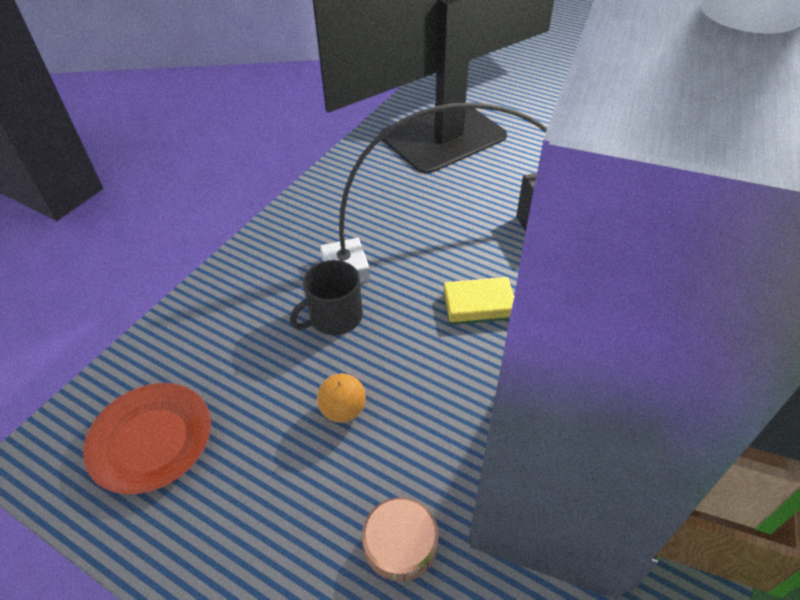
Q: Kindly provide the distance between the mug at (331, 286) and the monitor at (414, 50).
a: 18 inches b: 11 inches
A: a
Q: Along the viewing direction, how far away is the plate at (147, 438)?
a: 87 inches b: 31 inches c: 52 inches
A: b
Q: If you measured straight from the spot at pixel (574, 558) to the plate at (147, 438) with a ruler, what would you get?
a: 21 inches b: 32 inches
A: a
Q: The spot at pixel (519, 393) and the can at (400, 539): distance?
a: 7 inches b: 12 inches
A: b
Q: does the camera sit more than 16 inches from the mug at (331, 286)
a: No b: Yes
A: b
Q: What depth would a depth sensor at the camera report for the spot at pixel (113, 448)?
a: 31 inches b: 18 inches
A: a
